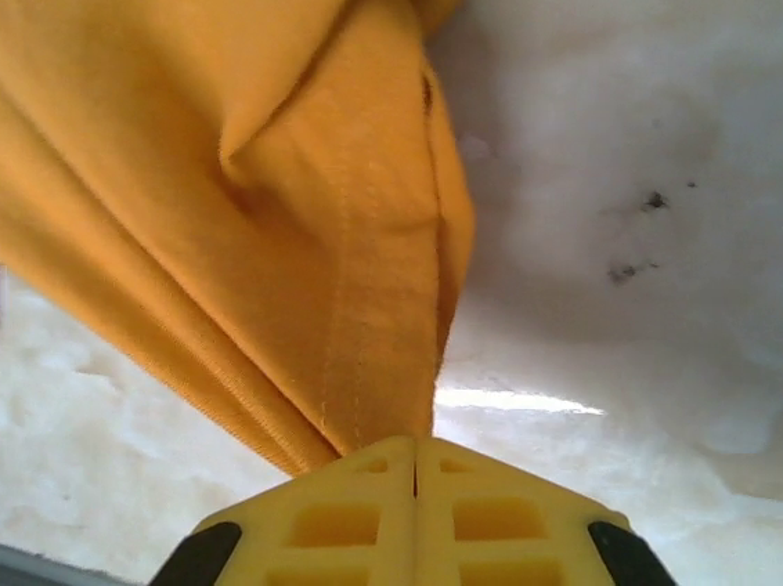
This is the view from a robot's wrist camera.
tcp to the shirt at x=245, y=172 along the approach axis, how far 51 millimeters
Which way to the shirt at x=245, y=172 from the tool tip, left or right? Left
